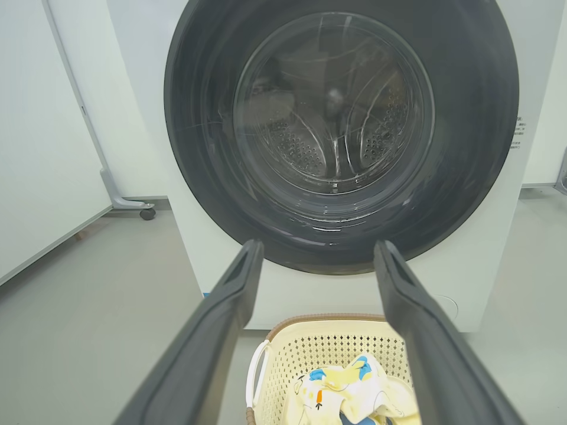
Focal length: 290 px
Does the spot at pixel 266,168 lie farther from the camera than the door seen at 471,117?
yes
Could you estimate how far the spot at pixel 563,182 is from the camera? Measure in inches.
roughly 37.8 in
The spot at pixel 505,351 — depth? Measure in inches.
roughly 21.2 in
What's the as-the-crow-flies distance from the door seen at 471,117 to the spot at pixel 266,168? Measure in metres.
roughly 0.308 m
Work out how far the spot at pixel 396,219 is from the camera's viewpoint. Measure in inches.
roughly 17.3 in
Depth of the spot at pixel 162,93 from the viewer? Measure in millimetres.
roughly 438 mm
